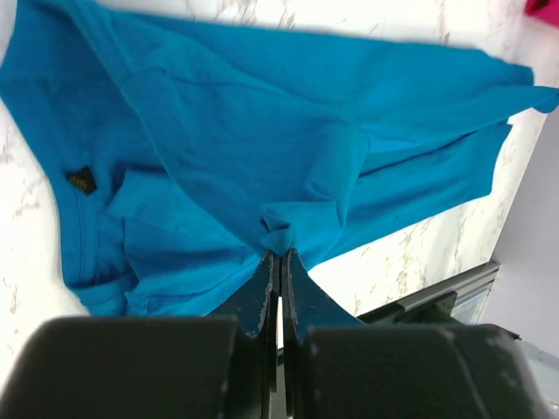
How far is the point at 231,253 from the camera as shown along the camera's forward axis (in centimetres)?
30.8

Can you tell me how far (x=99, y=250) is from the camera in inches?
9.71

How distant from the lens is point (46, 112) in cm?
20.0

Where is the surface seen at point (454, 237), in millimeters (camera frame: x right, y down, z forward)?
(304, 48, 609)

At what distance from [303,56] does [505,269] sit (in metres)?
0.781

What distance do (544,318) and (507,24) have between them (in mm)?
638

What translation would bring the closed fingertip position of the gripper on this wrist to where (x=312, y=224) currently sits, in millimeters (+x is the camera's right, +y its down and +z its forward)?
(16, -11, 31)

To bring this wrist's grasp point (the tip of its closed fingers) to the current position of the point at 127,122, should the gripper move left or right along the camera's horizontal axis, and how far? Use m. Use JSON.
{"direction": "left", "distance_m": 0.104}

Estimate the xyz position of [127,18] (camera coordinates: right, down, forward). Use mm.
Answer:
(-93, -114, 201)

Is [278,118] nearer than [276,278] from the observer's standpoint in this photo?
No

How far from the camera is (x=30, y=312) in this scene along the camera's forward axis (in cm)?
24.0

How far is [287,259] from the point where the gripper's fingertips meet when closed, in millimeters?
26

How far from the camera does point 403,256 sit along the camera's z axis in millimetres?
523

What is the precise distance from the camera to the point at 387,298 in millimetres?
546

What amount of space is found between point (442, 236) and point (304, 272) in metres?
0.537

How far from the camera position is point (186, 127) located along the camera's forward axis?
0.241 metres

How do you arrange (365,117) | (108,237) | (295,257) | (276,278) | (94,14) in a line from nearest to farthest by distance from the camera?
(276,278)
(295,257)
(94,14)
(108,237)
(365,117)

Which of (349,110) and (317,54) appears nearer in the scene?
(317,54)

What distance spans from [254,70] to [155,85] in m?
0.080

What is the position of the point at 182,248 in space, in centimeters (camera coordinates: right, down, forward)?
(-8.3, 3.1, 28.1)

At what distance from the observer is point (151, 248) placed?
10.49 inches

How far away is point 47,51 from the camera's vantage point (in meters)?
0.190

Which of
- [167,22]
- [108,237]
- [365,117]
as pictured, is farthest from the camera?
[365,117]

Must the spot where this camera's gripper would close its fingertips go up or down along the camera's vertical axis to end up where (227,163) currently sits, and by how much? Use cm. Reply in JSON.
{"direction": "up", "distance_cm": 5.5}

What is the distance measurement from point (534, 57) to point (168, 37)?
584 millimetres

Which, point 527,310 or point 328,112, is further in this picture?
point 527,310

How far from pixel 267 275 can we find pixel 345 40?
27.2 cm
